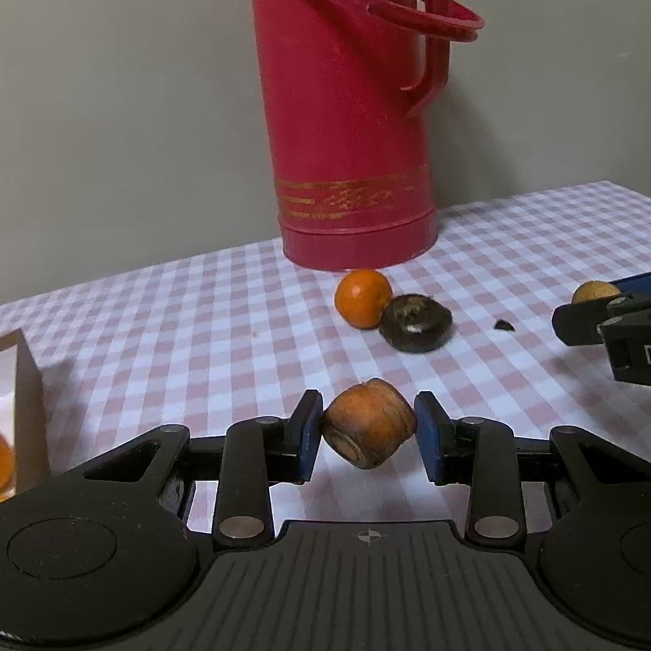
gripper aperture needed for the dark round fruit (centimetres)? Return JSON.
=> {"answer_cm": 4.2}
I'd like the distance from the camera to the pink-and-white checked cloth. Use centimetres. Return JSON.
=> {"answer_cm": 29.5}
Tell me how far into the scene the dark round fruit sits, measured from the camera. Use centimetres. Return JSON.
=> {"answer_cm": 25.1}
